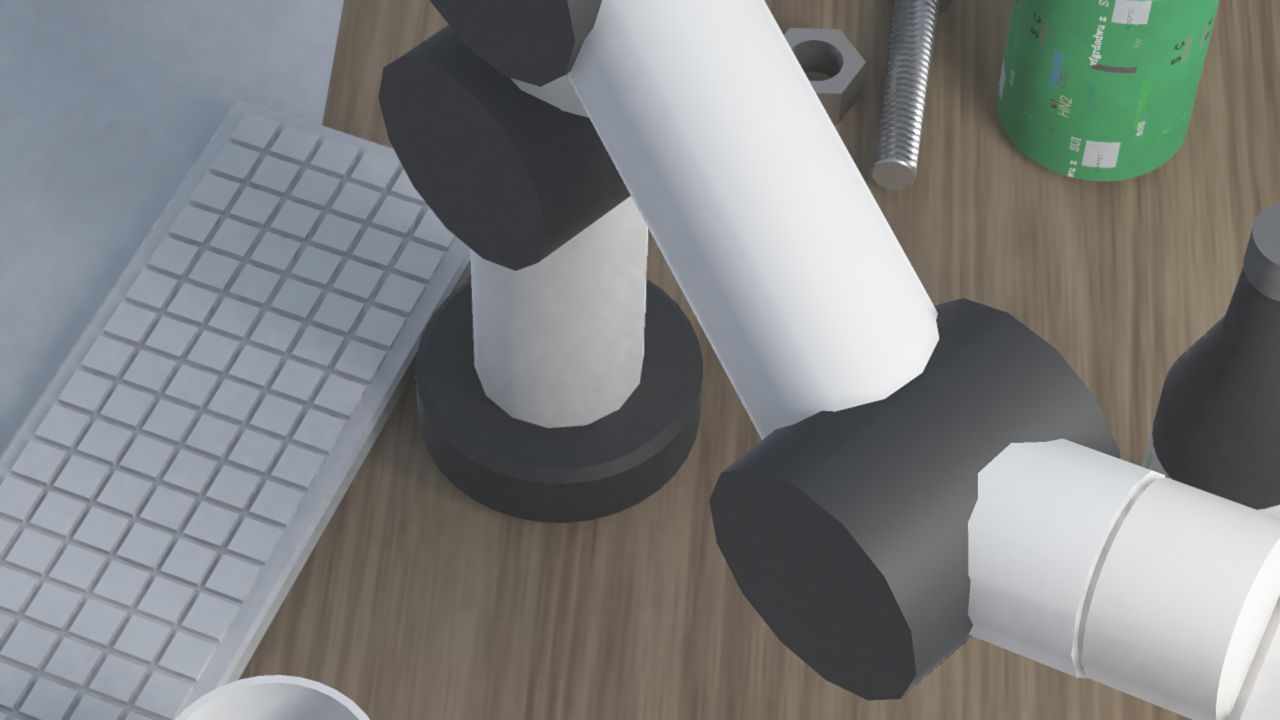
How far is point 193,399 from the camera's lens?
1.212 m

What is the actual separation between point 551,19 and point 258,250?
1.108ft

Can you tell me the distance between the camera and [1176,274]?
1.283m

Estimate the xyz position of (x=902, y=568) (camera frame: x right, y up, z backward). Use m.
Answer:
(0.077, -0.061, -0.887)

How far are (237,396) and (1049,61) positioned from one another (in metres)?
0.365

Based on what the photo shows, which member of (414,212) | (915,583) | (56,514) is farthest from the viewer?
(414,212)

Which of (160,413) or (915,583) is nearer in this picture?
(915,583)

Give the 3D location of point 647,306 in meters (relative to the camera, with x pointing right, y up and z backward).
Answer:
(0.003, 0.022, -1.222)

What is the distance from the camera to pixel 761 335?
0.930 meters

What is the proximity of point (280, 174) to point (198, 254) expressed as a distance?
53 mm

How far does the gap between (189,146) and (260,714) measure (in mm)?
360

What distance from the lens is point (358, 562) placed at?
118.6 cm

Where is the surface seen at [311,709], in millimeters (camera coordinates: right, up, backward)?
(-112, -119, -1031)

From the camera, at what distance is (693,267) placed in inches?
37.21

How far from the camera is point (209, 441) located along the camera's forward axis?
1.199 meters

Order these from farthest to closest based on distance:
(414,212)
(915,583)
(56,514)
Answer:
(414,212) > (56,514) > (915,583)

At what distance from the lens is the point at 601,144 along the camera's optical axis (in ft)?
3.418

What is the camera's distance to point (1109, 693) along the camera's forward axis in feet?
3.795

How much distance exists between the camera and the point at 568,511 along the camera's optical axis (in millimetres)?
1188

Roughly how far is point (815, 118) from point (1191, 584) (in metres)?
0.192

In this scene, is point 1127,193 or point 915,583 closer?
point 915,583

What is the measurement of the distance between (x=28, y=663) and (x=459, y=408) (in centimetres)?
19.3
